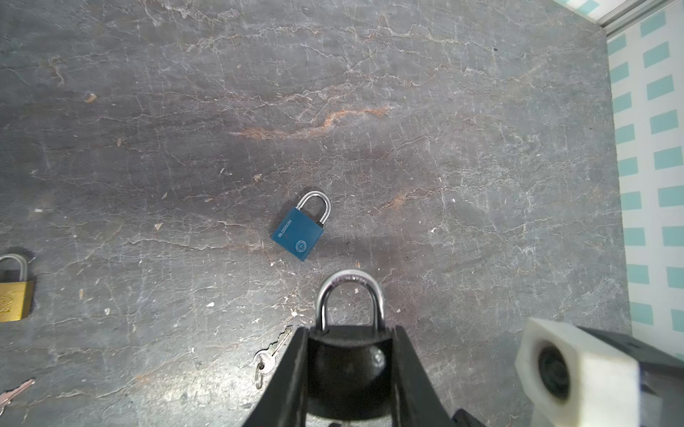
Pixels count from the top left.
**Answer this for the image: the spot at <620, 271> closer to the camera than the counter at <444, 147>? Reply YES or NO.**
NO

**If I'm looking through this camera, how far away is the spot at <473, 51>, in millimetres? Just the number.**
340

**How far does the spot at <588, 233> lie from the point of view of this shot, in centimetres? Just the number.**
37.0

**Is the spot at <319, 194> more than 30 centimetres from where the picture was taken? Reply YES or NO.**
NO

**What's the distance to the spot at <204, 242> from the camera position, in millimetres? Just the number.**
210

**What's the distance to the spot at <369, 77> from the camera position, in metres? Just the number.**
0.282

